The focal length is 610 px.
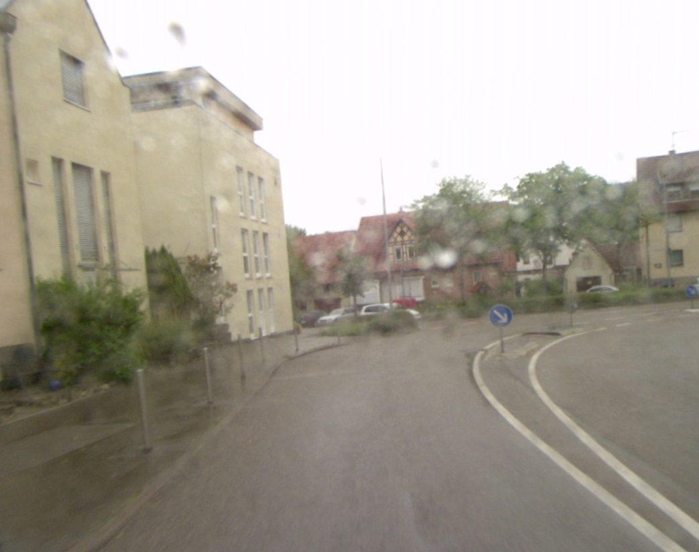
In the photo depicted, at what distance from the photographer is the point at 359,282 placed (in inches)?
1293

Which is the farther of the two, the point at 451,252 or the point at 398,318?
the point at 451,252

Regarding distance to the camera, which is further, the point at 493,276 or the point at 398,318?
the point at 493,276

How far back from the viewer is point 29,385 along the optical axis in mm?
12709

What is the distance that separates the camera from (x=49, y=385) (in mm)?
12926

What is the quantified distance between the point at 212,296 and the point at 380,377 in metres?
10.7

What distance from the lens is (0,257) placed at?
40.5 ft

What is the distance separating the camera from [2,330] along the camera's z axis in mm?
12163

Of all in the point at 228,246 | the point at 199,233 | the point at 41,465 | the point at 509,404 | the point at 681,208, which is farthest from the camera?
the point at 681,208

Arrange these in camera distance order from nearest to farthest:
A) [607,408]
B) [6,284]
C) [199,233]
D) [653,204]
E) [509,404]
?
[607,408] < [509,404] < [6,284] < [199,233] < [653,204]

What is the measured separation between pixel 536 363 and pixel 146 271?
11445 millimetres

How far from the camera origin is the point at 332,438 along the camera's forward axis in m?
7.70

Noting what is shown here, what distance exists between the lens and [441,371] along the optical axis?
14.3 metres

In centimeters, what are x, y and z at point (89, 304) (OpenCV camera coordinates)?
(-558, 63, 1313)

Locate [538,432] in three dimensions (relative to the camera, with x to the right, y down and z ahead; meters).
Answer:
(2.34, 1.95, 7.42)

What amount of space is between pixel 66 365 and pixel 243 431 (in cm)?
577

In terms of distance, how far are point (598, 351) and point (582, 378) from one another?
19.7 feet

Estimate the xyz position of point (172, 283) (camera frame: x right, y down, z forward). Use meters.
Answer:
(-5.39, 0.28, 18.70)

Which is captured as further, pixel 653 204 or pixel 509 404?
pixel 653 204

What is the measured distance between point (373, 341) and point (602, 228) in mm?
26620

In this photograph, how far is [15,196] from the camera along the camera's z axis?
13.0 metres

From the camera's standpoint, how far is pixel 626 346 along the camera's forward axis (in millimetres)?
18488

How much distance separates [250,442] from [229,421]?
1458mm
